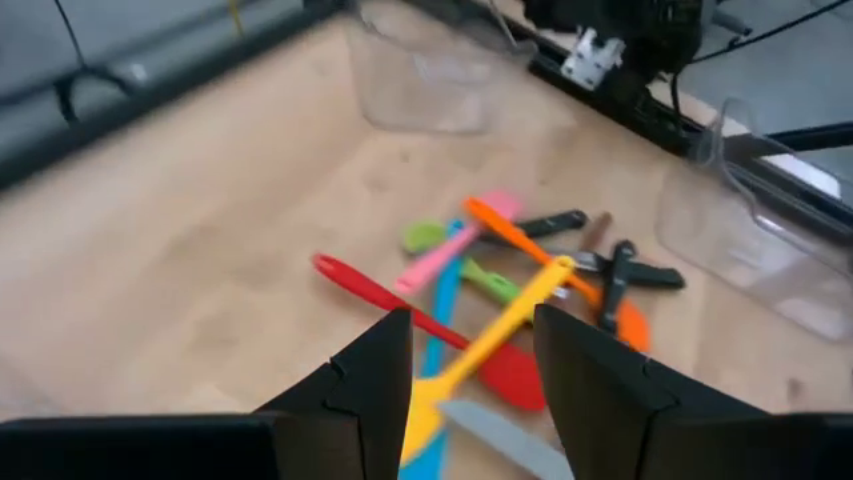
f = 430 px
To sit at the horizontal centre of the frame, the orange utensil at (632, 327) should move left.
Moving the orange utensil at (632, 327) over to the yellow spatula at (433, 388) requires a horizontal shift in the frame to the left.
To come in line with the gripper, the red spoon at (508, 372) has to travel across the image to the left.
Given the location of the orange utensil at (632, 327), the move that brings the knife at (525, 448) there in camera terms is 4 inches right, 3 inches up and 3 inches forward.
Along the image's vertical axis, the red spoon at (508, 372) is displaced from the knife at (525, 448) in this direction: up.
